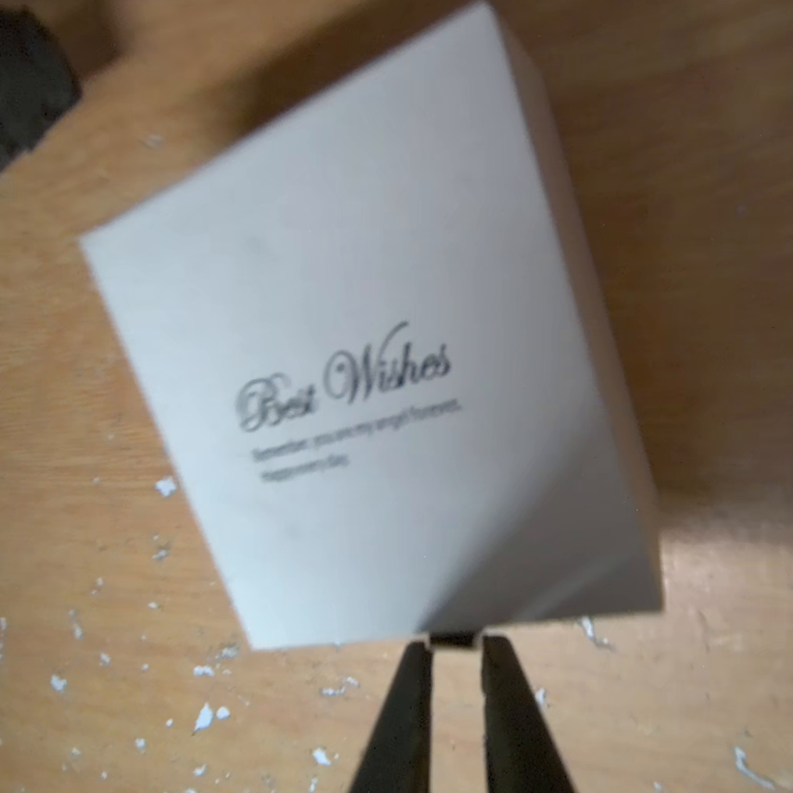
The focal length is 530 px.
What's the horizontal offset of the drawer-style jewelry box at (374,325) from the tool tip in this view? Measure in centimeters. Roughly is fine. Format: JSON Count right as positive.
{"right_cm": -1}
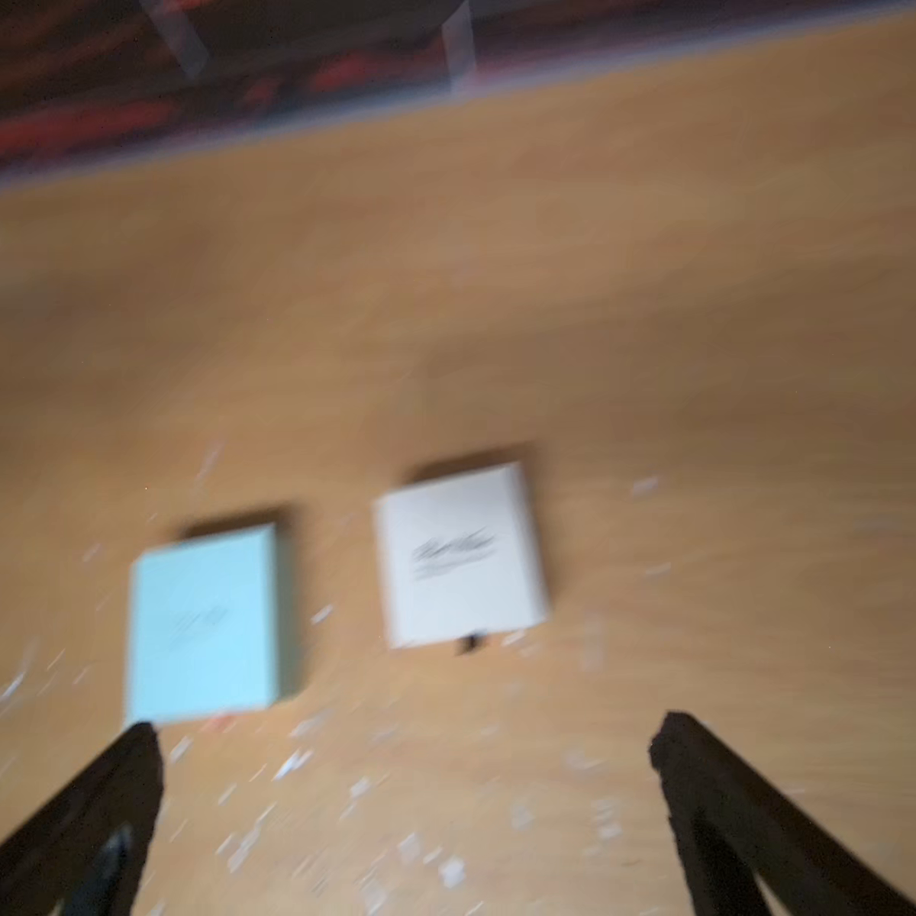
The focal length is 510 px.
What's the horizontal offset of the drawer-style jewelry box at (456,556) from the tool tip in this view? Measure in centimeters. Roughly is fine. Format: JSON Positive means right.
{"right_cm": 3}
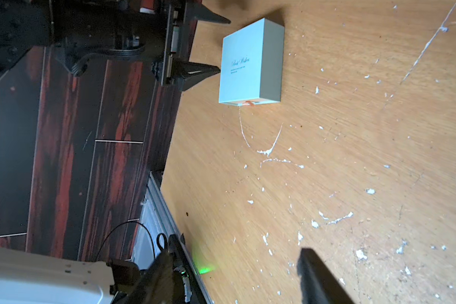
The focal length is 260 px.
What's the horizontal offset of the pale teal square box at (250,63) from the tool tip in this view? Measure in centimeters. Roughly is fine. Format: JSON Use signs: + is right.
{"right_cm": 3}
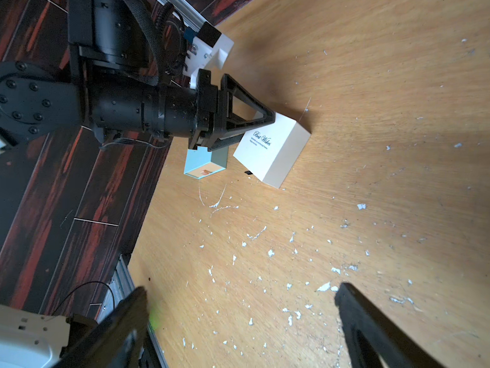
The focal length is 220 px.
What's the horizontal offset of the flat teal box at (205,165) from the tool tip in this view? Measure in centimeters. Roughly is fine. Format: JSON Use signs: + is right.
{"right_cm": -6}
